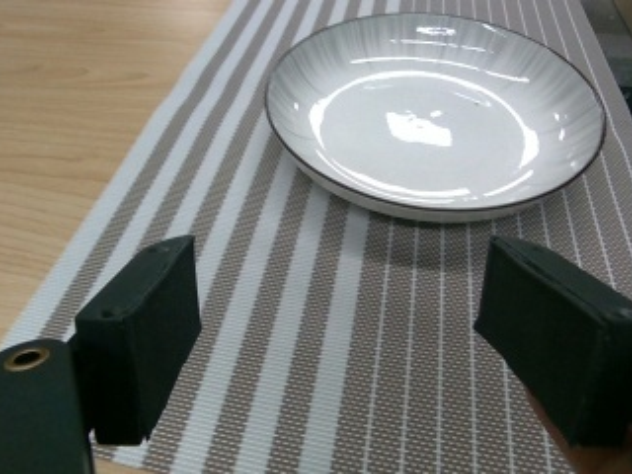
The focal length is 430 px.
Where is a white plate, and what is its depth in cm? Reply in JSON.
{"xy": [437, 119], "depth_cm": 26.6}
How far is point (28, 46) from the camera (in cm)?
35.4
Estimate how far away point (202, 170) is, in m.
0.25
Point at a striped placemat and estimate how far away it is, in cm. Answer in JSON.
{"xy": [344, 380], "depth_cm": 17.3}
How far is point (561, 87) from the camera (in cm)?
24.9
